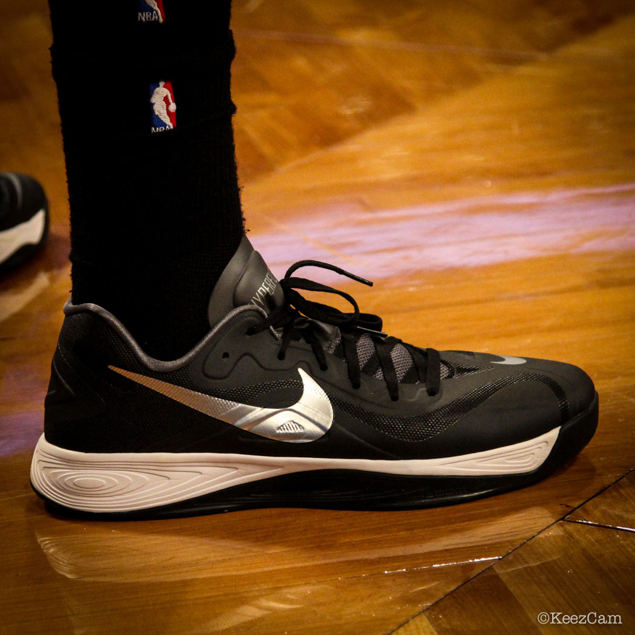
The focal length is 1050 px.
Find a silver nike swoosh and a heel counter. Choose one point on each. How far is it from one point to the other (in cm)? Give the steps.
Silver nike swoosh: at (256, 417), depth ≈ 60.2 cm
Heel counter: at (69, 390), depth ≈ 60.7 cm
Gap in the image plane ≈ 11.0 cm
Depth gap = 60.7 - 60.2 = 0.5 cm
Total distance = sqrt(gap in the image plane^2 + depth gap^2) = sqrt(11.0^2 + 0.5^2) = 11.0 cm
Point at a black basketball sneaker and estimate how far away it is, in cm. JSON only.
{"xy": [294, 413], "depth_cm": 60.3}
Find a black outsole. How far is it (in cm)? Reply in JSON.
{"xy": [364, 484], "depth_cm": 61.7}
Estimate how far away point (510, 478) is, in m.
0.621
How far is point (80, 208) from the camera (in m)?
0.571
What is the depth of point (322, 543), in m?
0.604
